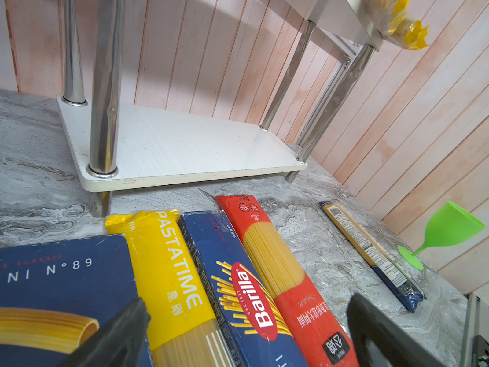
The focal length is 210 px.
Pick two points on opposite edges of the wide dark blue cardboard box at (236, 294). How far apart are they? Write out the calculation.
Physical size: about 6.2 cm
Edges: (212, 308), (261, 281)
Size in pixels = sqrt((261 - 212)^2 + (308 - 281)^2) = 56 px
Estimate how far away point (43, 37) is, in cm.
37.7
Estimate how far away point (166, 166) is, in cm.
29.2
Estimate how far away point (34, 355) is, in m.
0.114
